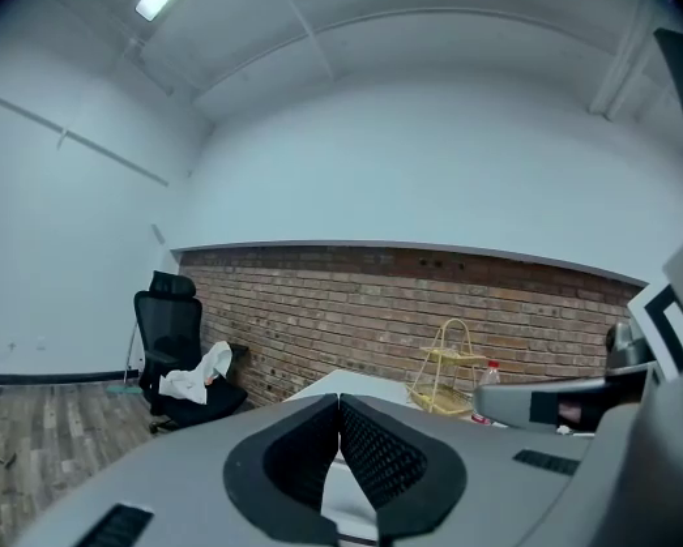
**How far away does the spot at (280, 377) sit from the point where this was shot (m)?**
1.088 m

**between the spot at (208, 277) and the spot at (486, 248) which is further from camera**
the spot at (208, 277)

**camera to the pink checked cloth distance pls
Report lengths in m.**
I'd need a view that shows the pink checked cloth, and this one doesn't.

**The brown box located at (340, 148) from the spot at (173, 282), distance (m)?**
I don't see the brown box anywhere in the frame.

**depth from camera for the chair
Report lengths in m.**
0.967 m

